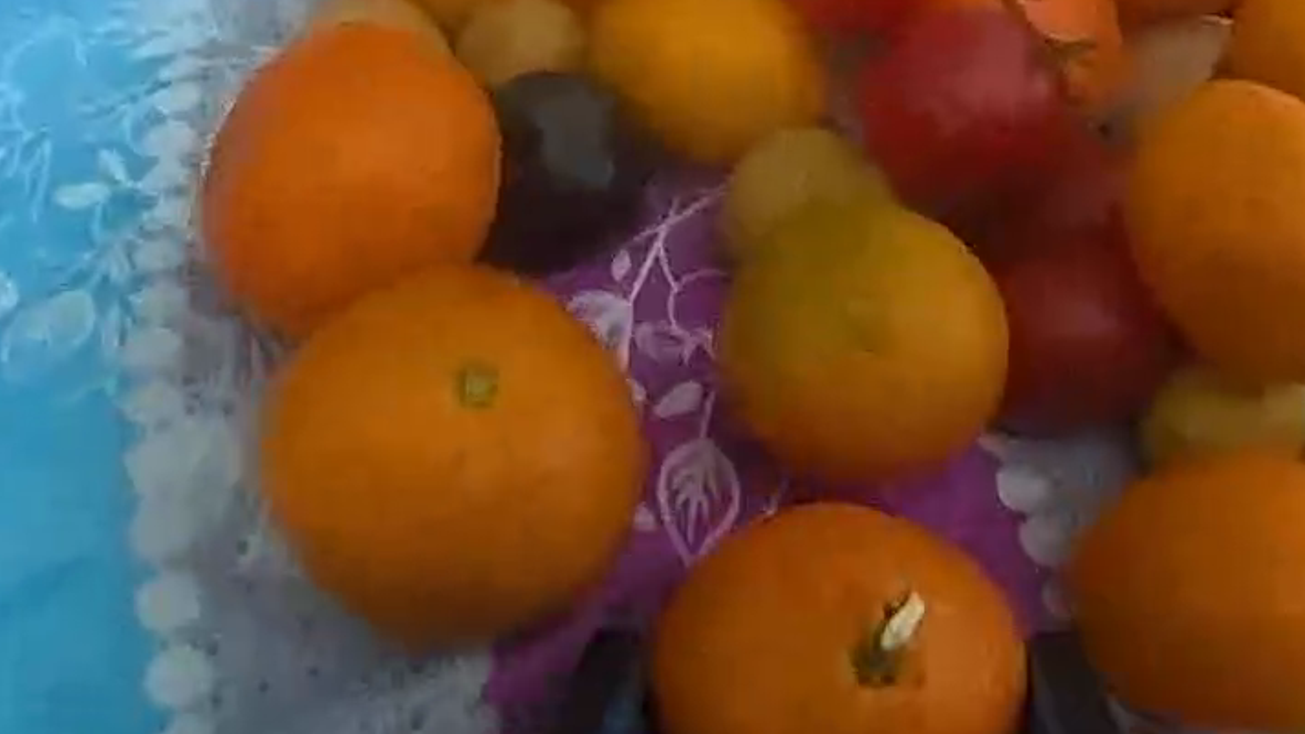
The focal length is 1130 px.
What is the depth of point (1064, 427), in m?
0.154
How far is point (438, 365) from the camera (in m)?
0.106
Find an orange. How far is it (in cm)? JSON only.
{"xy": [454, 464], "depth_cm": 10.3}
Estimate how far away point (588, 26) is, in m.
0.160
